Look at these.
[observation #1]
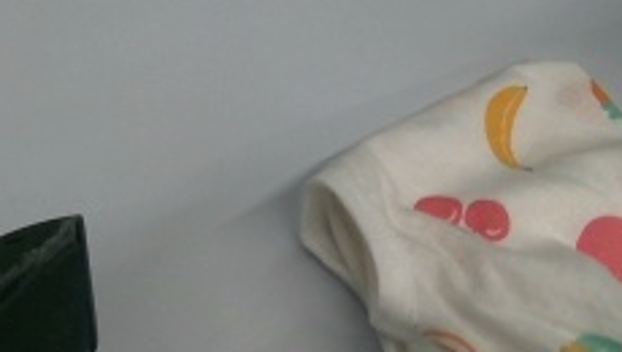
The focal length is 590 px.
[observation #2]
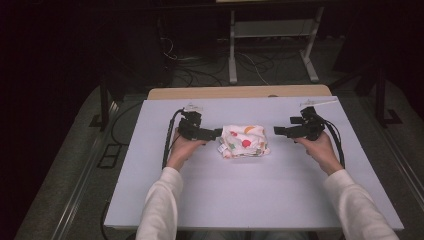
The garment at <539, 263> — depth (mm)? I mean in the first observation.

Depth: 164 mm.

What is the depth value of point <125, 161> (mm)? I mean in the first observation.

That's 203 mm.

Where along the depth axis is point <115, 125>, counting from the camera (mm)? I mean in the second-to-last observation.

It's about 212 mm away.

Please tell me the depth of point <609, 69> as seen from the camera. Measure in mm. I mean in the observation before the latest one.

Close to 288 mm.

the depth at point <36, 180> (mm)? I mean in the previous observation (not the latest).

That's 192 mm.

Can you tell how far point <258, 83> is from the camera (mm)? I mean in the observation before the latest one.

It's about 238 mm away.

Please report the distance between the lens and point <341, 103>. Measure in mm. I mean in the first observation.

It's roughly 239 mm from the lens.

